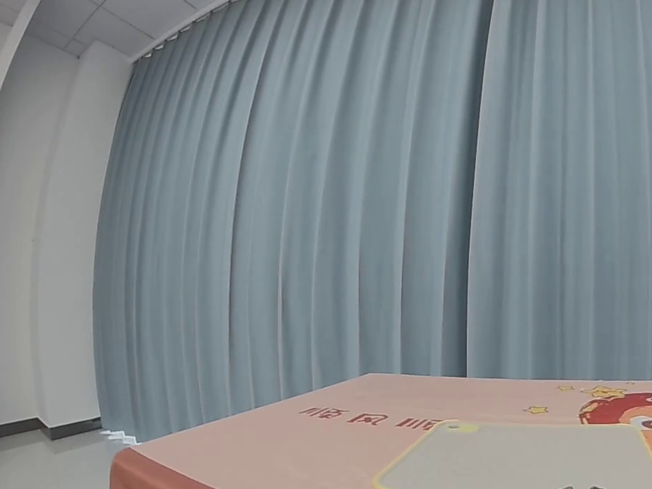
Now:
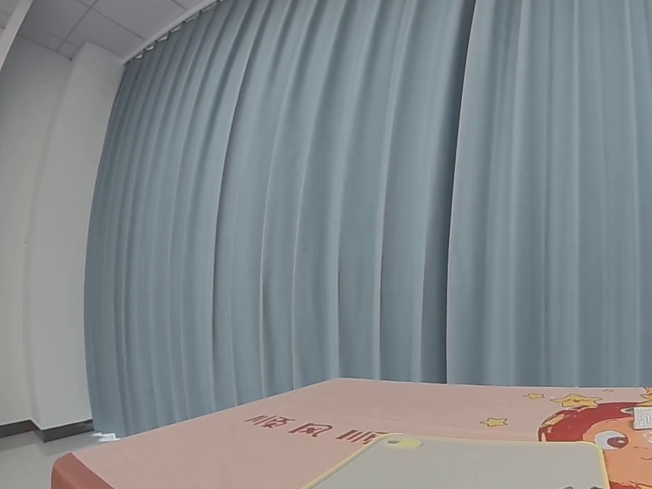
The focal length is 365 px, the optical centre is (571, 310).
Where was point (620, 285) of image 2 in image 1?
[633, 285]
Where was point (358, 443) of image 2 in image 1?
[419, 429]
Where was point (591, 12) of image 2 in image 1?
[604, 21]
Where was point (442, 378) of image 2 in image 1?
[468, 375]
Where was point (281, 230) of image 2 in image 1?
[300, 231]
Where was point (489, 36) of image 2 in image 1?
[506, 44]
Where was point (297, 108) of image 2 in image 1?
[315, 111]
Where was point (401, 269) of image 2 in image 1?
[422, 269]
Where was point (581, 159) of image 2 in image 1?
[595, 165]
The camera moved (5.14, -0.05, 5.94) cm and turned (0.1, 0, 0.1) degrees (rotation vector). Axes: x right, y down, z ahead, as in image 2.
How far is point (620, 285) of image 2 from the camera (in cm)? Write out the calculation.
Match in image 1: (633, 285)
Lens distortion: small
Without the rotation = (633, 285) rotated by (-0.1, 0, -0.1) degrees = (633, 286)
Disparity in x = 633 − 620 = 13 px
Pixels from centre = 633 − 571 = 62 px
Depth = (focal length × move right − pixels from centre × move ahead) / disparity = (365 × 5.14 − 62 × 5.94) / 13 = (1876.1 − 368.28) / 13 = 1507.82 / 13 = 116.0 cm
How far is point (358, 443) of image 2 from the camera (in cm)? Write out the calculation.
Match in image 1: (419, 429)
Lens distortion: too large to triangulate
Depth by eye ≈ 36.7 cm
